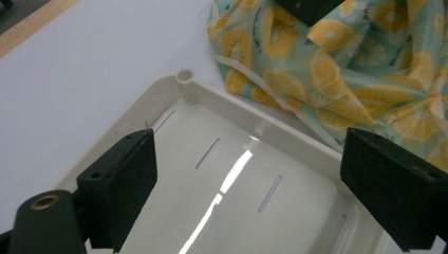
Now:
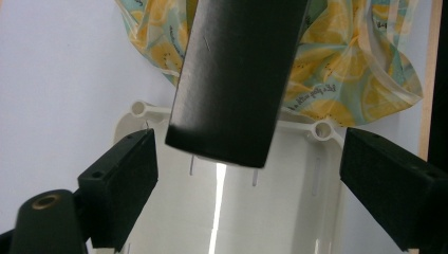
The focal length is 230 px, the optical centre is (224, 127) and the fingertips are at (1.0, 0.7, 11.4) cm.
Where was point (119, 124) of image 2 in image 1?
[156, 84]
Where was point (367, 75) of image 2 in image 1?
[437, 138]
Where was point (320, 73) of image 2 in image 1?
[384, 116]
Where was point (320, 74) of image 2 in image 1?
[384, 117]
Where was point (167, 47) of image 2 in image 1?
[242, 34]
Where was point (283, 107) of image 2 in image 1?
[330, 136]
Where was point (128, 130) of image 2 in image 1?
[158, 98]
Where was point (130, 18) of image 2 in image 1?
[217, 11]
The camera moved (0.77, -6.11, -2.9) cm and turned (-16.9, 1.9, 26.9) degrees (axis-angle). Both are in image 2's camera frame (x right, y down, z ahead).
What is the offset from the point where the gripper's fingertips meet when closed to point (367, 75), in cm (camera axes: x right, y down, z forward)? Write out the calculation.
Same point in image 1: (437, 138)
Lens distortion: small
Without the rotation = (437, 138) rotated by (16.9, -1.9, -26.9) degrees = (408, -32)
Shift in y = -32 - 75 = -107 px
Pixels from centre = -32 - 127 = -159 px
Depth = (focal length * move down - pixels from centre * move ahead) / shift = (230 * (-6.11) - (-159) * (-2.9)) / (-107) = (-1405.3 - 461.1) / (-107) = -1866.4 / (-107) = 17.4 cm
Right of the camera = (x - centre x) * depth / focal length = (367 - 224) * 17.4 / 230 = 10.8 cm
Down from the camera = (y - centre y) * depth / focal length = (75 - 127) * 17.4 / 230 = -3.9 cm
Offset = (right, down, depth) - fingertips = (10.8, -3.9, 17.4) - (1.0, 0.7, 11.4) = (9.8, -4.6, 6.0) cm
Would closing now pinch that exact spot? no
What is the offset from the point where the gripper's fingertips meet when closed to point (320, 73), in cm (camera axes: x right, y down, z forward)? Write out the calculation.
Same point in image 1: (384, 116)
Lens distortion: small
Without the rotation = (384, 116) rotated by (16.9, -1.9, -26.9) degrees = (349, -30)
Shift in y = -30 - 73 = -103 px
Pixels from centre = -30 - 127 = -157 px
Depth = (focal length * move down - pixels from centre * move ahead) / shift = (230 * (-6.11) - (-157) * (-2.9)) / (-103) = (-1405.3 - 455.3) / (-103) = -1860.6 / (-103) = 18.1 cm
Right of the camera = (x - centre x) * depth / focal length = (320 - 224) * 18.1 / 230 = 7.6 cm
Down from the camera = (y - centre y) * depth / focal length = (73 - 127) * 18.1 / 230 = -4.2 cm
Offset = (right, down, depth) - fingertips = (7.6, -4.2, 18.1) - (1.0, 0.7, 11.4) = (6.6, -4.9, 6.7) cm
Would closing now pinch that exact spot? no
